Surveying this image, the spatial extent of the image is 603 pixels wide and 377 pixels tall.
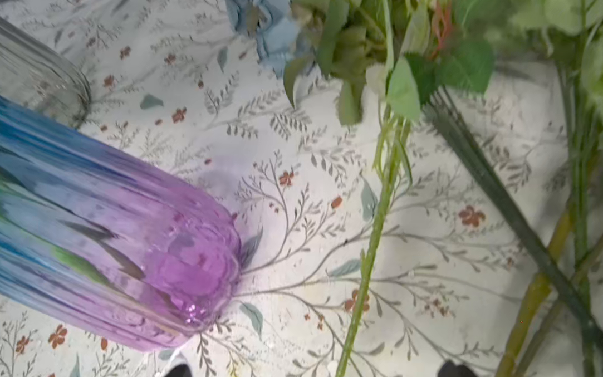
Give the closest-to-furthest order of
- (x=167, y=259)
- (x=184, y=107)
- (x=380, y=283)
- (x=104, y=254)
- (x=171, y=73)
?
(x=104, y=254)
(x=167, y=259)
(x=380, y=283)
(x=184, y=107)
(x=171, y=73)

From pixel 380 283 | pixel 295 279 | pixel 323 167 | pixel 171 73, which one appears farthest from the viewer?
pixel 171 73

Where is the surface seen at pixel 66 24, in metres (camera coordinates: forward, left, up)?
(0.520, 0.318, 0.210)

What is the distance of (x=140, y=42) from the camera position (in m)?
0.44

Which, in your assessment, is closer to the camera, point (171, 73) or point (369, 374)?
point (369, 374)

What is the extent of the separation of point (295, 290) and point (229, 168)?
0.12m

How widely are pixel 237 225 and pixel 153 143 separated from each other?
133 mm

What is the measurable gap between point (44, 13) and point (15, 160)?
19.82 inches

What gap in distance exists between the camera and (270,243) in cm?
28.1

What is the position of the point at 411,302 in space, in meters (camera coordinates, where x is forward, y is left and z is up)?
(0.231, -0.068, -0.066)

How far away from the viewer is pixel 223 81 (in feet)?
1.21

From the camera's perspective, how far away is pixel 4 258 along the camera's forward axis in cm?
18.0

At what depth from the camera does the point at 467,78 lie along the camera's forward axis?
7.23 inches

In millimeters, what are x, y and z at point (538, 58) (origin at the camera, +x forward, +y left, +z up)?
(264, -175, 90)

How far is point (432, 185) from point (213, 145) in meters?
0.19

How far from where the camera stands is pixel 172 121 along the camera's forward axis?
0.37 m

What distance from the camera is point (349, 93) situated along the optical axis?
0.917ft

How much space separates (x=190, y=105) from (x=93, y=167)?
187mm

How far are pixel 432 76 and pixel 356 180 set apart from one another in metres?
0.10

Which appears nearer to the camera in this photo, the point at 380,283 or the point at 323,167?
the point at 380,283

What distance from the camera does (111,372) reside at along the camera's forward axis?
0.28 meters

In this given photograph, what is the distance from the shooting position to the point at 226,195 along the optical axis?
31.2cm

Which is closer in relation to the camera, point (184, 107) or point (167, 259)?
point (167, 259)
